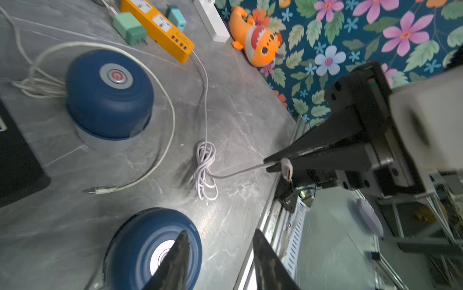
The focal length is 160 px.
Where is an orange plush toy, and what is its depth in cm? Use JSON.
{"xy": [254, 38], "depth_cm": 52.9}
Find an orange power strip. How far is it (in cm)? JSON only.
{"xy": [164, 33], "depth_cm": 35.5}
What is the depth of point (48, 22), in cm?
25.8
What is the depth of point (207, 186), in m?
0.318
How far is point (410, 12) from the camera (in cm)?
42.4
